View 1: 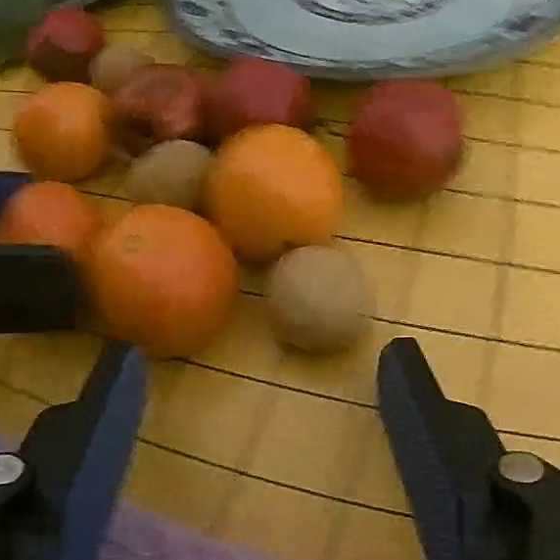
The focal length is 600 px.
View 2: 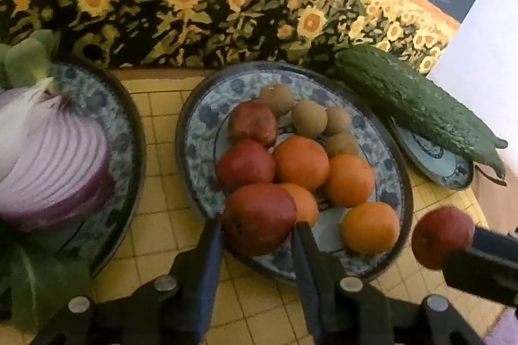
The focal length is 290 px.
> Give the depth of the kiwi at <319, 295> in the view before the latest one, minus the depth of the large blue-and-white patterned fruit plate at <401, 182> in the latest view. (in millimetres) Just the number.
-78
